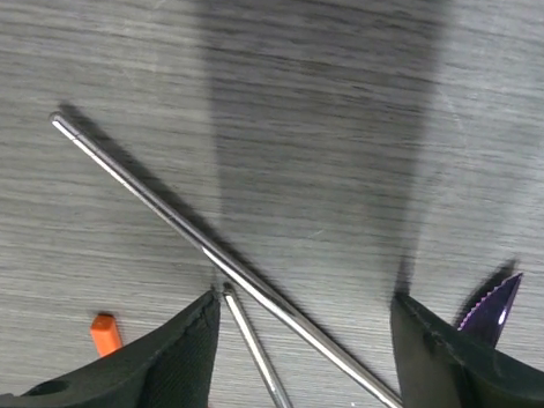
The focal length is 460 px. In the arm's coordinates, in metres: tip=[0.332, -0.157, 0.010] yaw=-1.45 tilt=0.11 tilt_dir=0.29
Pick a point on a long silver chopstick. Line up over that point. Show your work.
Long silver chopstick: at (243, 276)
Where the gripper would land: (309, 299)
Error right in the image: about -0.021 m
Error up in the image: about 0.013 m
Image right, in the arm's axes = (cos(yaw), sin(yaw)) = (cos(-1.45), sin(-1.45)) = (0.121, -0.993)
Image up, in the arm's axes = (-sin(yaw), cos(yaw)) = (0.993, 0.121)
Move = error right * image right + error up * image up = -0.021 * (0.121, -0.993) + 0.013 * (0.993, 0.121) = (0.010, 0.022) m
Goal = tip + move = (0.332, -0.157) + (0.010, 0.022) = (0.342, -0.135) m
Length of the move = sqrt(0.010^2 + 0.022^2) = 0.024 m
Lined up to begin with (within 0.02 m)? 0.024 >= 0.02, so no
